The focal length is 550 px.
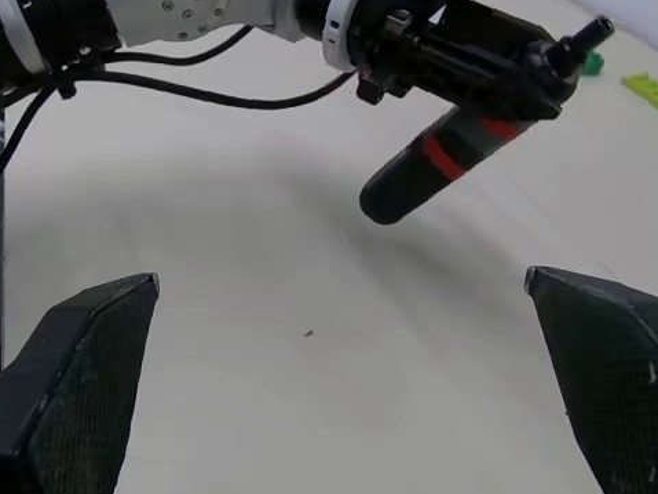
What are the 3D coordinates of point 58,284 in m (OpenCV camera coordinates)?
(-0.159, 0.022, 0.309)

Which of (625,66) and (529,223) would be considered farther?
(625,66)

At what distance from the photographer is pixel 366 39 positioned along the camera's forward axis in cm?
25.1

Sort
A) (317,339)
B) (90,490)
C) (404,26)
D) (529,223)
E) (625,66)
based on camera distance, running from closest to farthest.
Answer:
(90,490)
(404,26)
(317,339)
(529,223)
(625,66)

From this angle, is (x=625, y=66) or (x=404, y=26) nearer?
(x=404, y=26)

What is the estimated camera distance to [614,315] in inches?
3.12

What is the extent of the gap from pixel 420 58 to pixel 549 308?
6.79 inches

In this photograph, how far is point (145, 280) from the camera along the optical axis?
0.096m

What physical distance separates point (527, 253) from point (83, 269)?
0.297 m

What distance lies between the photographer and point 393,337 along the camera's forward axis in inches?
12.54

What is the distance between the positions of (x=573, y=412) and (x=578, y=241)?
357 millimetres

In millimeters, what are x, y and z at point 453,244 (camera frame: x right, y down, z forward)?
(86, -2, 384)

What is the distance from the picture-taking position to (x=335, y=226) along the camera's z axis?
37.8 centimetres

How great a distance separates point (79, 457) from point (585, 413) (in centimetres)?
7.3

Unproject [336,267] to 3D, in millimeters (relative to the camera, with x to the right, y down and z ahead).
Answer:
(4, 13, 352)

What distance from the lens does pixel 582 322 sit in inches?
3.44

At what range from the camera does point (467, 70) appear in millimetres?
239

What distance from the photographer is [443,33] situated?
281mm

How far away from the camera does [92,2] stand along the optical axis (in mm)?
250

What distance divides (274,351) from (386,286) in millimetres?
87

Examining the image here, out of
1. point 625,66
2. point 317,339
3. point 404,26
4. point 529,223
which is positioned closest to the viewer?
point 404,26

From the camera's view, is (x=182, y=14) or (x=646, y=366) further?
(x=182, y=14)

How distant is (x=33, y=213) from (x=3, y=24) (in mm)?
139
